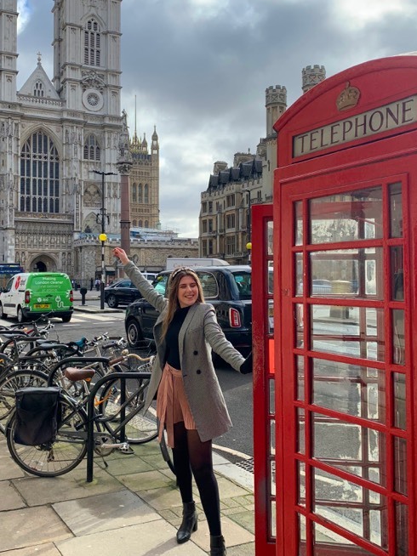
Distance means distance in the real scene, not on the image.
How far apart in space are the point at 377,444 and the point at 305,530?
20.7 inches

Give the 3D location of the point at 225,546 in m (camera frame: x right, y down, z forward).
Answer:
(0.09, 1.57, 3.39)

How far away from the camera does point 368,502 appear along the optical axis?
7.79ft

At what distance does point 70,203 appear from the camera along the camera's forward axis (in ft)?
230

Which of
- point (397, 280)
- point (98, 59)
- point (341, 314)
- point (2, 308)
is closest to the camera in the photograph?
point (397, 280)

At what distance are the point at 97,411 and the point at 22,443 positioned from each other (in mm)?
835

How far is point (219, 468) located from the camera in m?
4.98

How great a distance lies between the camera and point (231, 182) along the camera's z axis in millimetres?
66076

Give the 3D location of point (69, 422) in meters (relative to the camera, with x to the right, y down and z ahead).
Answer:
(-1.22, 1.27, 4.97)

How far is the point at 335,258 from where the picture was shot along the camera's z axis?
7.60ft

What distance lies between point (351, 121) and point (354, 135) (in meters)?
0.06

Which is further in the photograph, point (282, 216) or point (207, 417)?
point (207, 417)

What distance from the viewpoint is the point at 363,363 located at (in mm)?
2135

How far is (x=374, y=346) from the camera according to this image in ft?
7.60

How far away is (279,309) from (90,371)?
9.57ft

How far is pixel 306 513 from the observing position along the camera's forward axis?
2.43m

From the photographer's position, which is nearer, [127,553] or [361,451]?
[361,451]

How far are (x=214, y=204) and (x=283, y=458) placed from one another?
2615 inches

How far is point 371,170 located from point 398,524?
130cm

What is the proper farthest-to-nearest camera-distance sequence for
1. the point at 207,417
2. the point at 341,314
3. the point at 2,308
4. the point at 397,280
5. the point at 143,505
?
the point at 2,308, the point at 143,505, the point at 207,417, the point at 341,314, the point at 397,280

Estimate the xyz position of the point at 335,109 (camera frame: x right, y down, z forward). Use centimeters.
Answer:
(50, -67, 225)

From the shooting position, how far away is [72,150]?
7021 cm

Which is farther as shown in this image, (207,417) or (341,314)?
(207,417)
